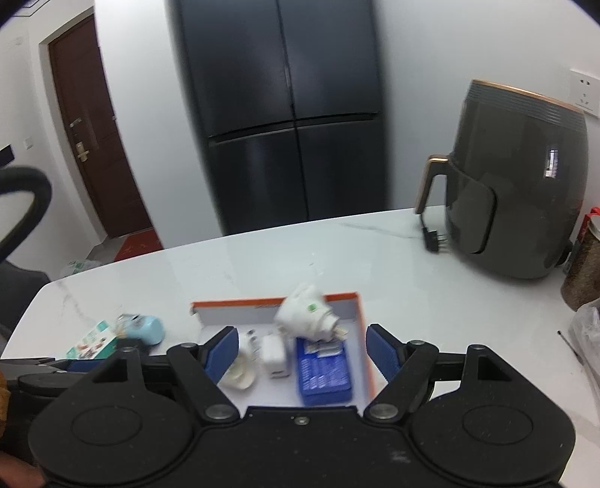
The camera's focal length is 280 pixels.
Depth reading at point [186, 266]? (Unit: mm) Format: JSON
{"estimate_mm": 527}
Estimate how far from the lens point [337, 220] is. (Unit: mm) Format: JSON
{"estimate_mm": 584}
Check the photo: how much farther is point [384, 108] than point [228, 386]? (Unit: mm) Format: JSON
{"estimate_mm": 845}
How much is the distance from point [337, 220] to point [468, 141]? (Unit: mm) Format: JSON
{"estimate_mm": 314}
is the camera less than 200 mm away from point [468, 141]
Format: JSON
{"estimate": false}
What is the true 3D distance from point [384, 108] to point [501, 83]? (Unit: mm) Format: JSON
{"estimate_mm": 762}
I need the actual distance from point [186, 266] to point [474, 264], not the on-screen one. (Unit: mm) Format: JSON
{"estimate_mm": 541}
